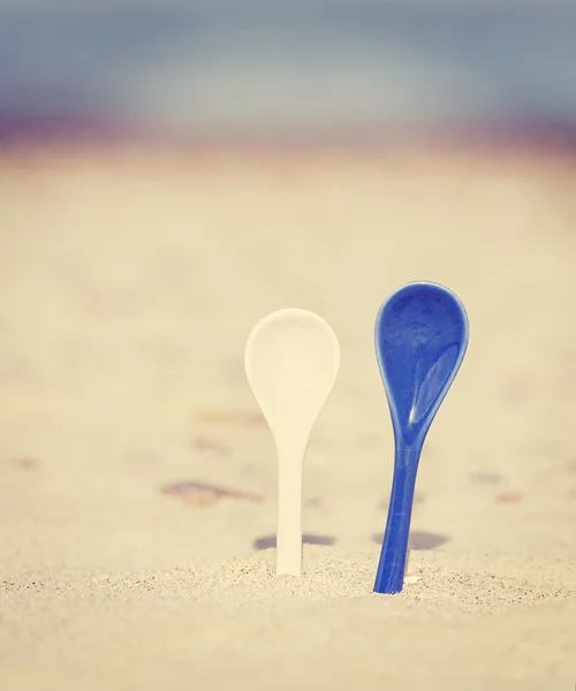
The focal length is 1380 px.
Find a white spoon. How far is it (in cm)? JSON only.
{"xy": [290, 407], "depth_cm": 49.1}
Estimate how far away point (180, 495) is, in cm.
59.7
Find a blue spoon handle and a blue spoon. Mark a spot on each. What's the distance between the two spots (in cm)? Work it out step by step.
Blue spoon handle: pixel (398, 519), depth ≈ 47.7 cm
Blue spoon: pixel (414, 395), depth ≈ 48.7 cm
Difference in the image plane ≈ 4.3 cm
Depth difference = 48.7 − 47.7 = 1.0 cm
Total distance = √(difference in the image plane² + depth difference²) = √(4.3² + 1.0²) = 4.4 cm
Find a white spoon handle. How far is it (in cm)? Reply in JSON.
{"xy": [289, 510], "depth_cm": 48.7}
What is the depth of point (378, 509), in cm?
58.5
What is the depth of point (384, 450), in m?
0.641
